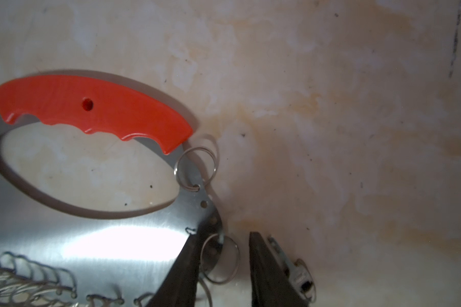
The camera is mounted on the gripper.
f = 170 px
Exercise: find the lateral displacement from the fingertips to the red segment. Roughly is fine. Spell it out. left seventy-one millimetres
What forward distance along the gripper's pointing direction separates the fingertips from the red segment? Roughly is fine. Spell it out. thirty-six millimetres
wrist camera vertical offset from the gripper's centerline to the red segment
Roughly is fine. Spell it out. up sixty-five millimetres
